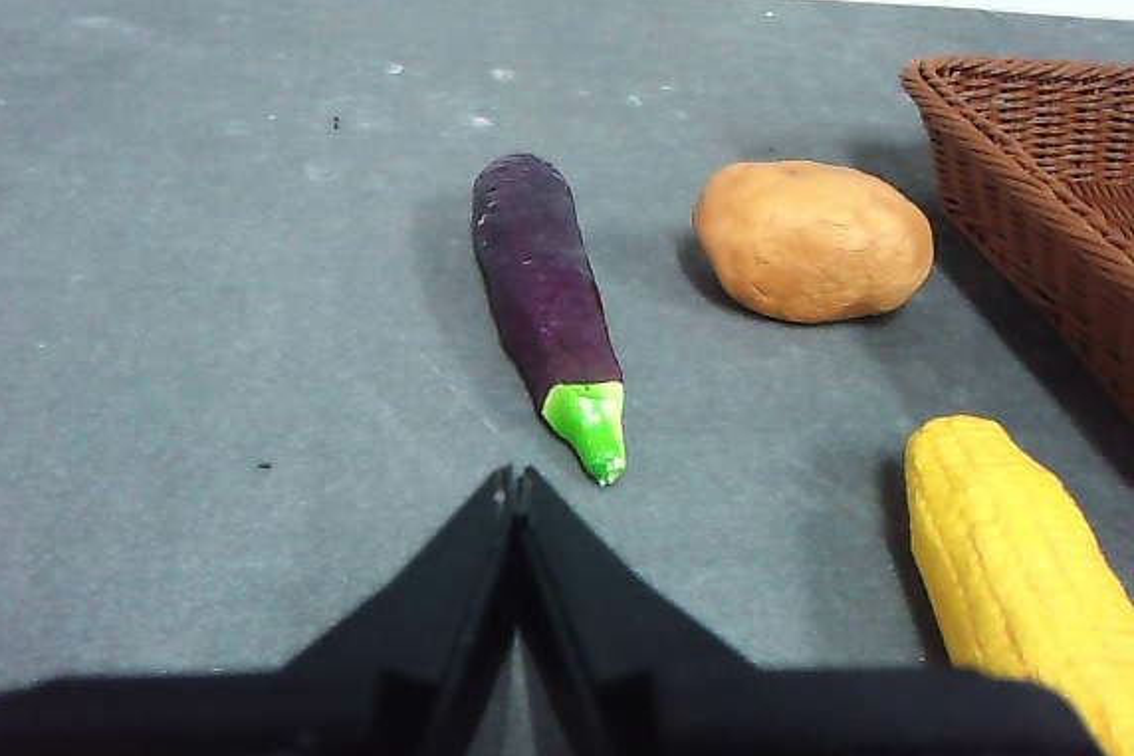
> I want to know how far the eggplant is from the camera. (in cm) No need to be exact.
31 cm.
> Measure the width of the eggplant from the image. (in cm) No need to be exact.
4 cm.
> What's the as-the-crow-flies distance from the corn located at (1021, 582) to the eggplant located at (544, 290) in cm? No need to be exact.
16 cm.
> Depth estimate for the potato, please. (in cm) No need to be exact.
33 cm.
> please estimate depth for the corn
(in cm) No need to be exact.
22 cm.
